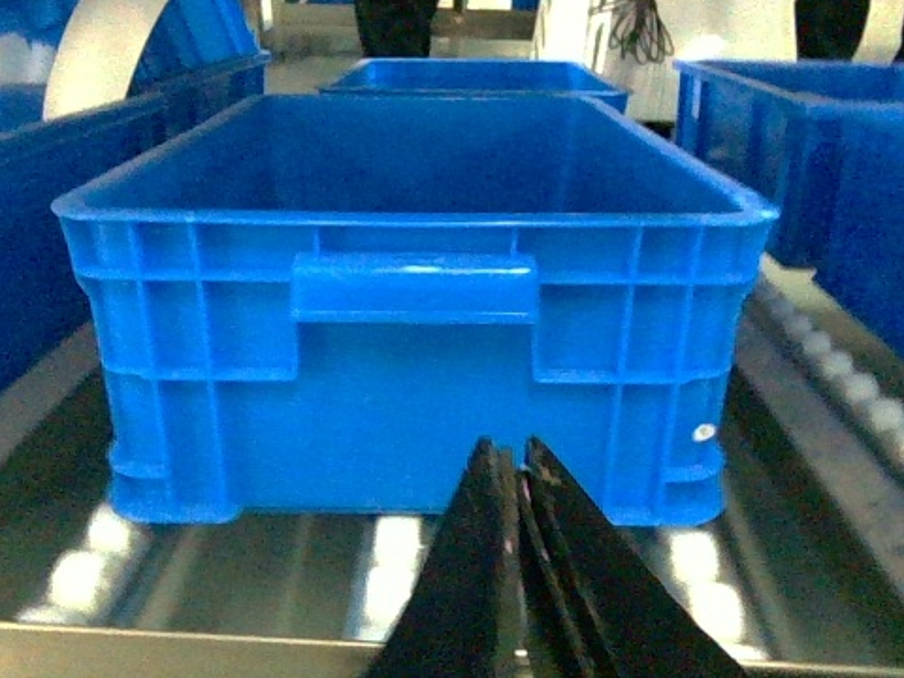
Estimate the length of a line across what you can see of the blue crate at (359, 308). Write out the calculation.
True size ≈ 29.4 cm
Opposite edges: (92, 306), (738, 311)
Size in the image = √((738 - 92)² + (311 - 306)²) = 646 px
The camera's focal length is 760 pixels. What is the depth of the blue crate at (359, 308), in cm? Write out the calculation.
Distance from the camera = focal length · true size / size in the image = 760 · 29.4 / 646 = 34.6 cm
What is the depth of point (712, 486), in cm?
38.0
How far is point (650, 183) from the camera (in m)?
0.496
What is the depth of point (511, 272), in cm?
31.8
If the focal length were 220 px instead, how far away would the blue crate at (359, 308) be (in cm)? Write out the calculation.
Distance from the camera = focal length · true size / size in the image = 220 · 29.4 / 646 = 10.0 cm
